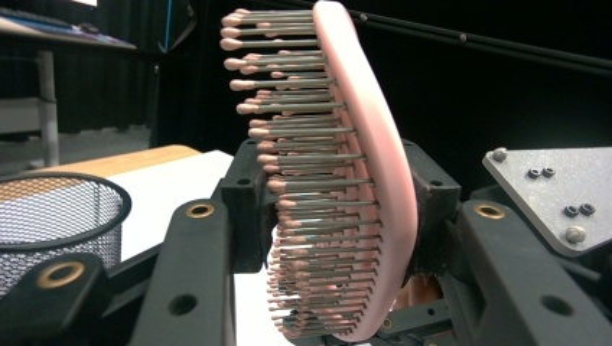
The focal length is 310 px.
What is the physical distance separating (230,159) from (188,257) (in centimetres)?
53.1

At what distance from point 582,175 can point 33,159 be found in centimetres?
218.6

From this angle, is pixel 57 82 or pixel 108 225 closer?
pixel 108 225

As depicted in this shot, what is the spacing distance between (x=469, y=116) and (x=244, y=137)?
898 mm

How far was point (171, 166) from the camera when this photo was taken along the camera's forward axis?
19.75 inches

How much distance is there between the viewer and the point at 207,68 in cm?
137.7

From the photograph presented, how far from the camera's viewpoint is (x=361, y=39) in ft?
3.570

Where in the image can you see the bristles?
[303,173]

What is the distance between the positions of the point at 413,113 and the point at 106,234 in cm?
104.6

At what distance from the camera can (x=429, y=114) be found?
3.453 feet

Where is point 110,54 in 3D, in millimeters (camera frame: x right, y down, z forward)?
(-674, -412, 1078)

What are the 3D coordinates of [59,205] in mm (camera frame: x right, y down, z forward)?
(-177, 24, 224)

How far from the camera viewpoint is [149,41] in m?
2.148

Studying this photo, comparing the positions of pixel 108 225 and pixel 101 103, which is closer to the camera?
pixel 108 225

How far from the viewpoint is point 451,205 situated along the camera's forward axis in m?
0.080

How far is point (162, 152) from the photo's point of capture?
0.592m

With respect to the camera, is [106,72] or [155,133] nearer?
[155,133]

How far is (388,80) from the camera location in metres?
1.082
